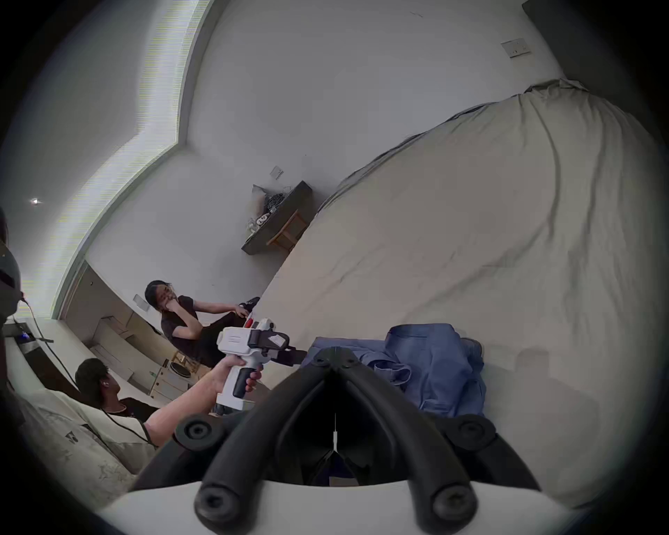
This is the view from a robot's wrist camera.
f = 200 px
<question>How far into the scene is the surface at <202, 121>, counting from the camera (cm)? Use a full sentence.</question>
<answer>Along the camera's viewing axis, the surface at <202, 121> is 145.2 centimetres out.</answer>
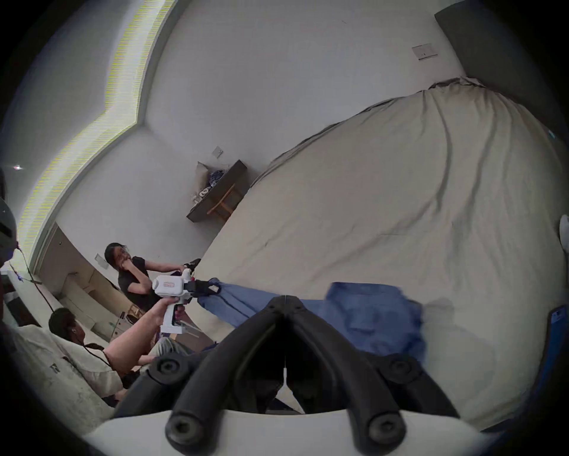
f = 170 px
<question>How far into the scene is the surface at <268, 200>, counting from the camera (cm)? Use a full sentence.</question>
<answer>Along the camera's viewing axis, the surface at <268, 200> is 92.0 centimetres out.</answer>
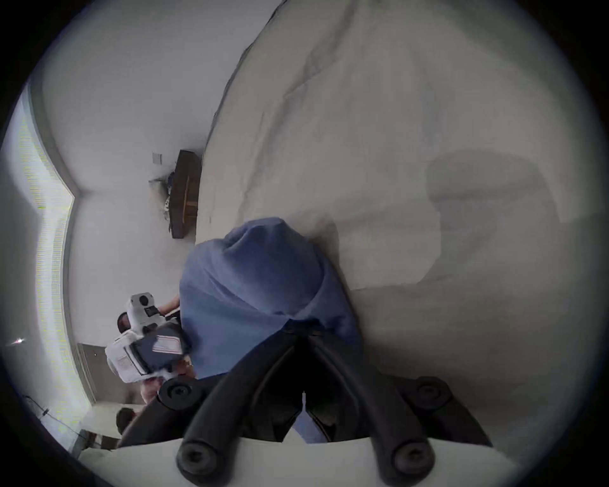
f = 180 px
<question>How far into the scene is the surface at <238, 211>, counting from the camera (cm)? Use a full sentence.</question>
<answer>Along the camera's viewing axis, the surface at <238, 211> is 23.3 centimetres out.</answer>
